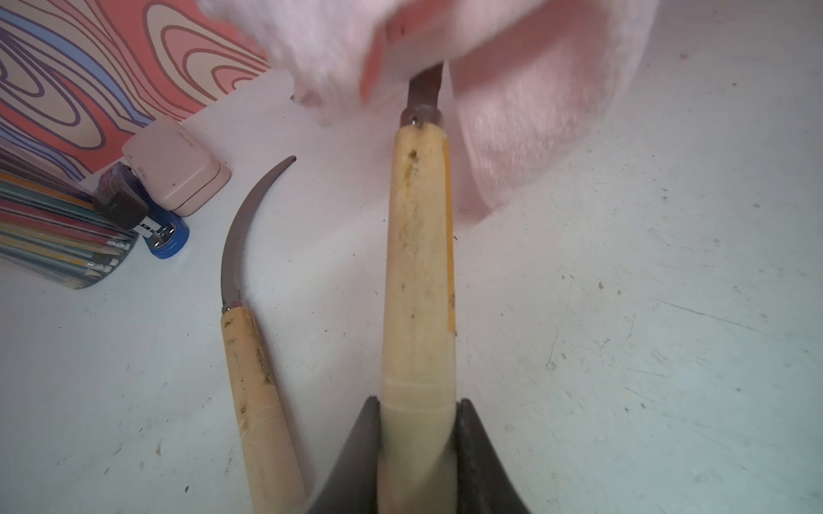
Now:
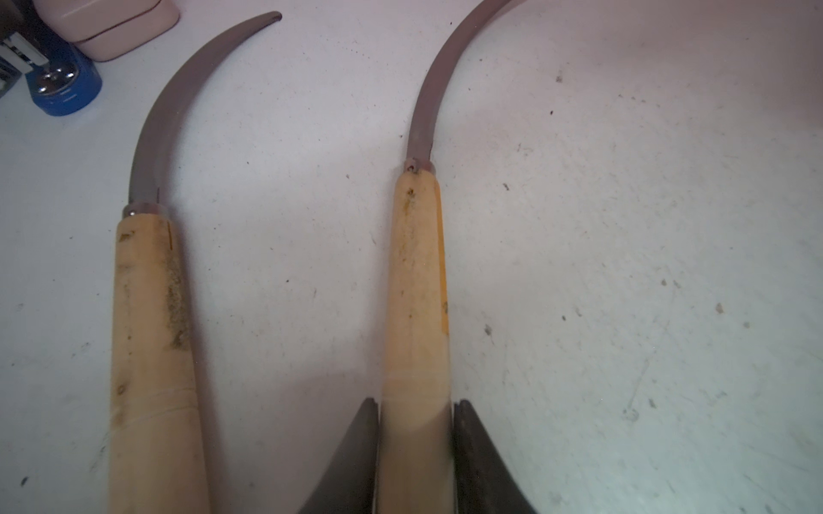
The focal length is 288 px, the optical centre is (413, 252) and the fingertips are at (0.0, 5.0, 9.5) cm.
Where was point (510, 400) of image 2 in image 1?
[474, 374]
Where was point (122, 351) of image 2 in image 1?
[239, 389]
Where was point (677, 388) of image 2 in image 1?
[578, 343]
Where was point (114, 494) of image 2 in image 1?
[250, 465]
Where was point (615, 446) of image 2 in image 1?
[543, 388]
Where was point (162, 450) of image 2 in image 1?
[271, 439]
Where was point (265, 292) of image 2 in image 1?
[313, 341]
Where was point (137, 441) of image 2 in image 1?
[257, 436]
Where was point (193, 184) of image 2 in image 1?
[257, 283]
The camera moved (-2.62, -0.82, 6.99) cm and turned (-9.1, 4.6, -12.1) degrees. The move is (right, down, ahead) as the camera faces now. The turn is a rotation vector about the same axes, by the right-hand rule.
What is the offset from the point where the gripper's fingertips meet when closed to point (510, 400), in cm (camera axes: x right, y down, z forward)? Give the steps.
Same point in image 1: (474, 374)
Lens distortion: small
Corrected for the turn = (474, 374) rotated by (9.1, -4.6, 12.1) degrees = (427, 329)
Shift in x = 427 - 510 = -83 px
Pixels from centre = 427 - 413 = 14 px
Depth = (focal length × move right - pixels from centre × move ahead) / shift = (288 × (-2.62) - 14 × 6.99) / (-83) = (-754.56 - 97.86) / (-83) = -852.42 / (-83) = 10.3 cm
Right of the camera ≈ 3.5 cm
Down from the camera ≈ 5.0 cm
From the fingertips = (right, down, depth) - fingertips = (3.5, 5.0, 10.3) - (0.0, 5.0, 9.5) = (3.5, 0.0, 0.8) cm
If I closed now, would that point be between the fingertips? maybe
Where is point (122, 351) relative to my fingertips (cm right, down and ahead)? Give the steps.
Same point in image 1: (239, 389)
Lens distortion: small
Corrected for the turn = (239, 389) rotated by (9.1, -4.6, 12.1) degrees = (195, 302)
Shift in x = 195 - 122 = 73 px
Pixels from centre = 195 - 413 = -218 px
Depth = (focal length × move right - pixels from centre × move ahead) / shift = (288 × (-2.62) - (-218) × 6.99) / 73 = (-754.56 - (-1523.82)) / 73 = 769.26 / 73 = 10.5 cm
Right of the camera ≈ -10.6 cm
Down from the camera ≈ 3.4 cm
From the fingertips = (right, down, depth) - fingertips = (-10.6, 3.4, 10.5) - (0.0, 5.0, 9.5) = (-10.6, -1.6, 1.0) cm
If I closed now, would that point be between the fingertips? no
